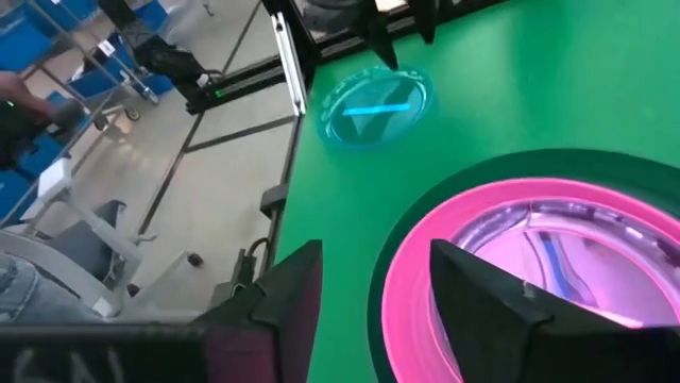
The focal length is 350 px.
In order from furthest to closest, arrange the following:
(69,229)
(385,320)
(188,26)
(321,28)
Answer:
(188,26)
(69,229)
(321,28)
(385,320)

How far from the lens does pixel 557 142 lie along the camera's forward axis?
30.9 cm

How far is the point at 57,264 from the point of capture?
977mm

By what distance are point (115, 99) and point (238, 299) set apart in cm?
380.4

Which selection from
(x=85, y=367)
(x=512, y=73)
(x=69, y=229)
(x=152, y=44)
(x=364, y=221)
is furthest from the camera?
(x=69, y=229)

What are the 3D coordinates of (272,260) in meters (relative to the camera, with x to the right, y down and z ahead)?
(-0.072, 0.069, 0.366)

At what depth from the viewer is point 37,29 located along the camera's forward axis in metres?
2.609

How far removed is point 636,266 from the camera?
0.205 m

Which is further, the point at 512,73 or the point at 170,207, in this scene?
the point at 170,207

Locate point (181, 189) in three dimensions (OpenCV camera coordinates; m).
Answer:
(-0.960, -0.025, 2.080)

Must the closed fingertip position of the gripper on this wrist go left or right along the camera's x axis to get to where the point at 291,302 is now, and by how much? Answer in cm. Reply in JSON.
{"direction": "left", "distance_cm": 2.0}

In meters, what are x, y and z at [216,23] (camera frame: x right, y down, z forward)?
(-1.341, -1.826, 3.705)

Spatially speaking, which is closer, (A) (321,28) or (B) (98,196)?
(A) (321,28)

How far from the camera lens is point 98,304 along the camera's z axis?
3.448 feet

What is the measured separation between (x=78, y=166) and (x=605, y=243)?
3675mm

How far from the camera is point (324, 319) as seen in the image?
0.301 meters

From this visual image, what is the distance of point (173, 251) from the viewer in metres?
1.757

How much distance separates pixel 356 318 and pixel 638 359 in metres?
0.265

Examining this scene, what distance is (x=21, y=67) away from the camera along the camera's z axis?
2.555 meters

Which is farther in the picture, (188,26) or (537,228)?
(188,26)

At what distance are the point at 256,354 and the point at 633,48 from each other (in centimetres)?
44.2

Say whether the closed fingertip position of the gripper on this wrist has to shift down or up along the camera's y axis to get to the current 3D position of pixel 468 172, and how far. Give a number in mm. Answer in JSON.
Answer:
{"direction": "up", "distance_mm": 36}

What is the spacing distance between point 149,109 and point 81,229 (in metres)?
2.347

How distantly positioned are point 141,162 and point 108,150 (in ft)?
2.284

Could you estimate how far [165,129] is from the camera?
2.716 m

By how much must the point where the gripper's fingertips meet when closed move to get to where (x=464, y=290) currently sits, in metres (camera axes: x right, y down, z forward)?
(0.019, 0.005, -0.027)

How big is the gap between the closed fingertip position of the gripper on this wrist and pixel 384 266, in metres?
0.169
